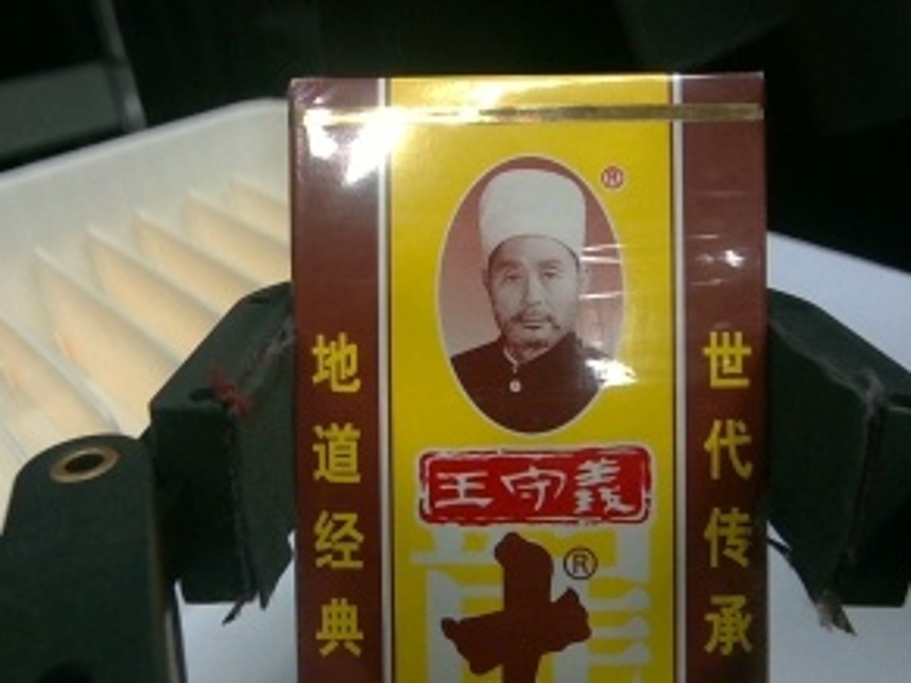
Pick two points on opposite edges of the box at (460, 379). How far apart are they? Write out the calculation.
Physical size ≈ 5.3 cm
Endpoints: (298, 379), (762, 379)
Size in pixels = 762 − 298 = 464 px
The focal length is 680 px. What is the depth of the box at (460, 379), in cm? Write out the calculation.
Distance from the camera = focal length × physical size / size in pixels = 680 × 5.3 / 464 = 7.8 cm
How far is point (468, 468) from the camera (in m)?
0.08
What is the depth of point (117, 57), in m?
1.61
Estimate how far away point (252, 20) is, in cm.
213.4
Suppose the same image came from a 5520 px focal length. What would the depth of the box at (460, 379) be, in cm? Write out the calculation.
Distance from the camera = focal length × physical size / size in pixels = 5520 × 5.3 / 464 = 63.1 cm
